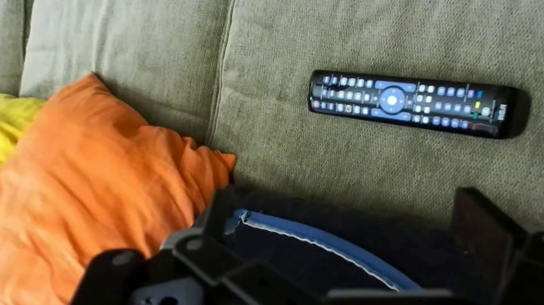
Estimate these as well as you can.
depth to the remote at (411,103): 15.2 inches.
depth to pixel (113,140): 20.3 inches.
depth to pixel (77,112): 21.2 inches.
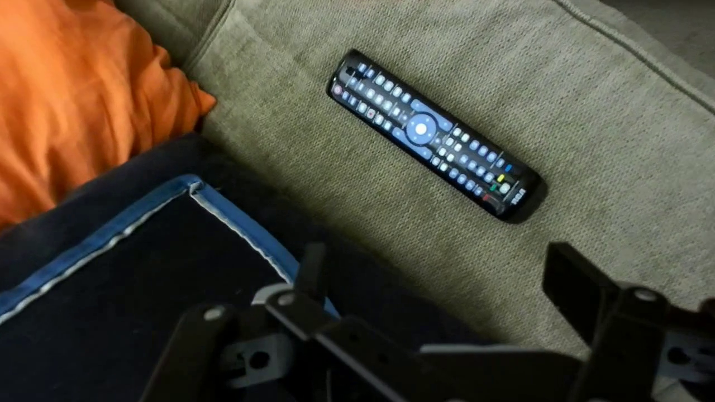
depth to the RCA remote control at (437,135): 13.0 inches.
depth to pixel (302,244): 12.1 inches.
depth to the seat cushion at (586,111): 12.6 inches.
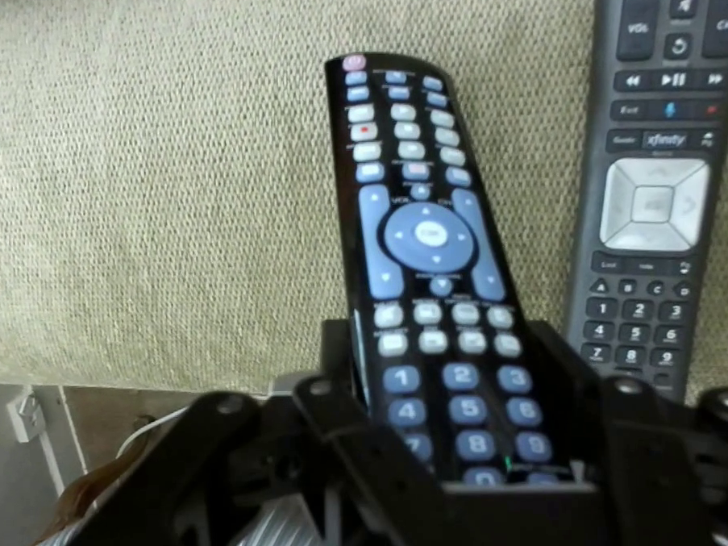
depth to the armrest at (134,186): 11.3 inches.
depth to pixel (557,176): 9.7 inches.
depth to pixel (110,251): 11.8 inches.
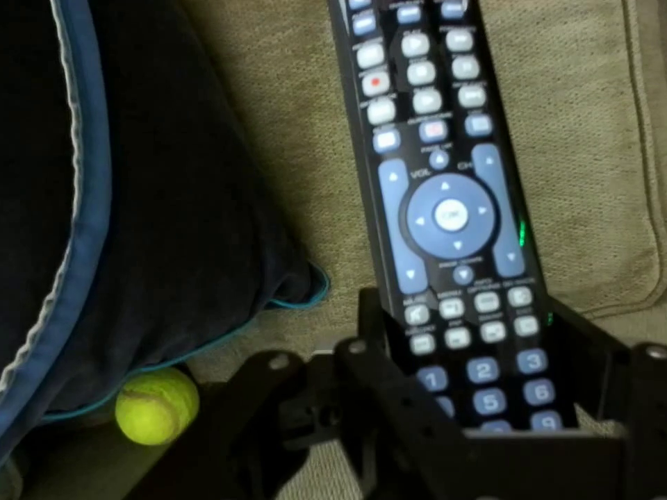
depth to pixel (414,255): 5.9 inches.
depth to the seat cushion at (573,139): 12.7 inches.
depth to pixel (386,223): 6.0 inches.
